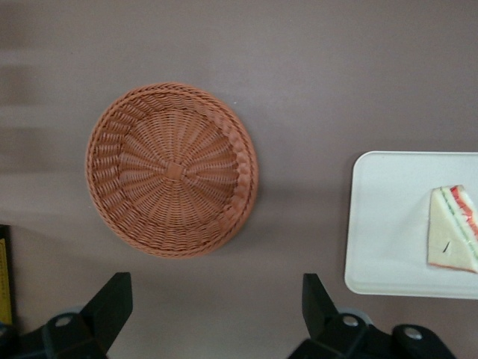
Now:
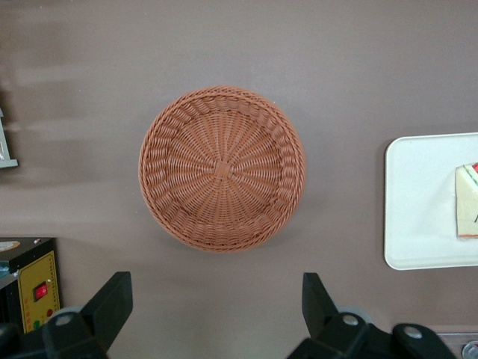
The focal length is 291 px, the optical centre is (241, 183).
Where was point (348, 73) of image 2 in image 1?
[318, 76]
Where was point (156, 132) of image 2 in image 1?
[104, 126]
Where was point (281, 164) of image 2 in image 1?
[237, 170]
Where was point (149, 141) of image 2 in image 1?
[96, 136]
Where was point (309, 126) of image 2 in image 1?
[271, 131]
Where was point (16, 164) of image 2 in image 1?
out of view
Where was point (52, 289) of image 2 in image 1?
[1, 276]
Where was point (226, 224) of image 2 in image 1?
[178, 227]
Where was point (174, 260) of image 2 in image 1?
[125, 259]
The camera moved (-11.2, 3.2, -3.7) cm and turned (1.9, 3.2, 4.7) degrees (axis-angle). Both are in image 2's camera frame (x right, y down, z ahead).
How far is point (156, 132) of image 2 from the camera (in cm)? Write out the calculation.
In image 1: (104, 126)
Lens distortion: small
Without the rotation = (104, 126) rotated by (-1.9, -3.2, -4.7) degrees = (80, 147)
Disparity in x = 80 − 156 = -76 px
Pixels from centre = 80 − 241 = -161 px
Depth = (focal length × move right − pixels from centre × move ahead) ÷ disparity = (291 × (-11.2) − (-161) × (-3.7)) ÷ (-76) = (-3259.2 − 595.7) ÷ (-76) = -3854.9 ÷ (-76) = 50.7 cm
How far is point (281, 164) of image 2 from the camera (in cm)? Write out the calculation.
In image 1: (237, 170)
Lens distortion: small
Without the rotation = (237, 170) rotated by (-1.9, -3.2, -4.7) degrees = (220, 181)
Disparity in x = 220 − 281 = -61 px
Pixels from centre = 220 − 241 = -21 px
Depth = (focal length × move right − pixels from centre × move ahead) ÷ disparity = (291 × (-11.2) − (-21) × (-3.7)) ÷ (-61) = (-3259.2 − 77.7) ÷ (-61) = -3336.9 ÷ (-61) = 54.7 cm
